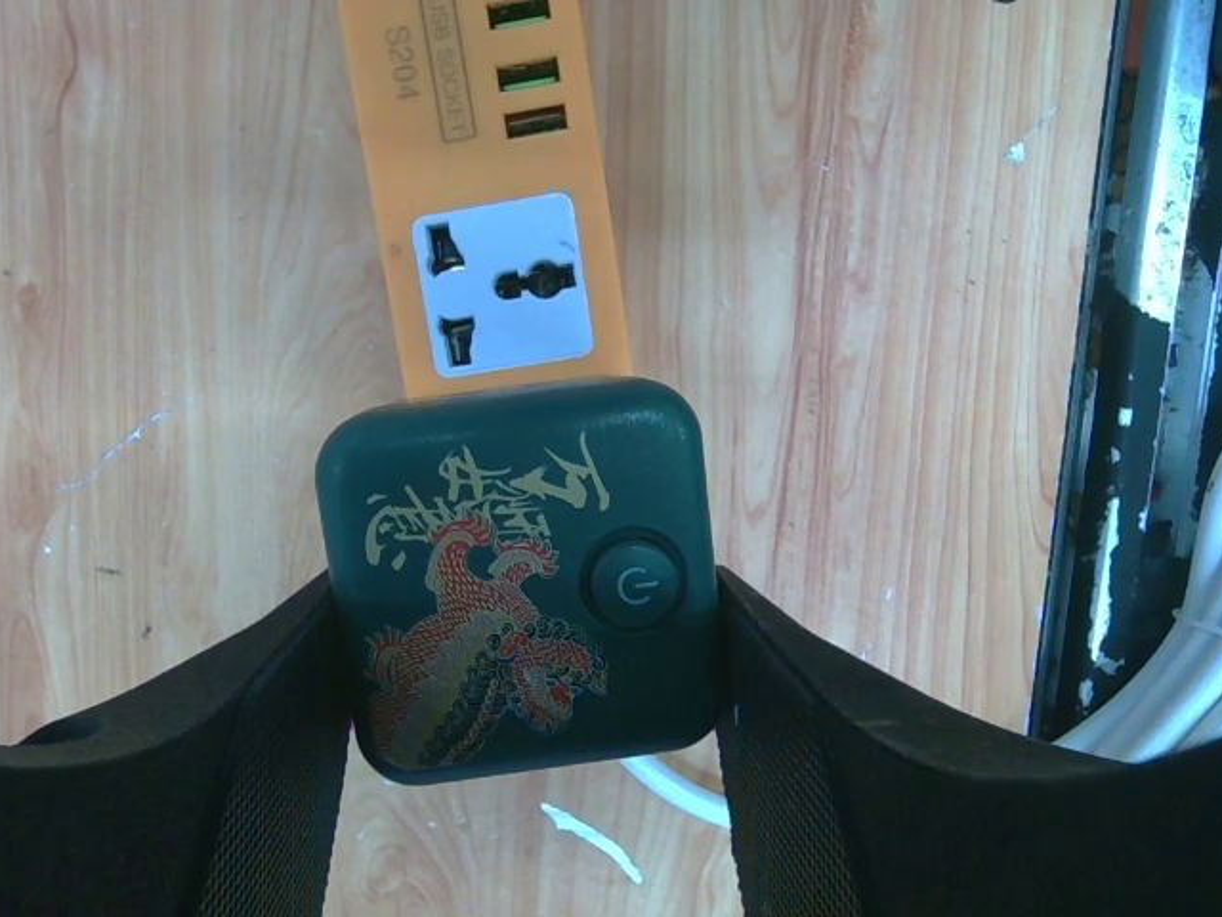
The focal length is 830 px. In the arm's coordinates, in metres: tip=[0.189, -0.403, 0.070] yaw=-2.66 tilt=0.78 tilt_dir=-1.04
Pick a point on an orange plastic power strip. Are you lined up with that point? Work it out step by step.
Orange plastic power strip: at (470, 67)
Going straight down, the gripper lands at: (539, 569)
Gap right in the image ≈ -0.017 m
Gap up in the image ≈ 0.096 m
Image right, in the arm's axes = (cos(yaw), sin(yaw)) = (cos(-2.66), sin(-2.66)) = (-0.886, -0.463)
Image up, in the arm's axes = (-sin(yaw), cos(yaw)) = (0.463, -0.886)
Move = gap right × image right + gap up × image up = -0.017 × (-0.886, -0.463) + 0.096 × (0.463, -0.886) = (0.060, -0.077) m
New position = tip + move = (0.189, -0.403) + (0.060, -0.077) = (0.249, -0.480) m
Distance to move = √(0.060² + (-0.077)²) = 0.098 m
Lined up (within 0.02 m)? 0.098 ≥ 0.02, so no
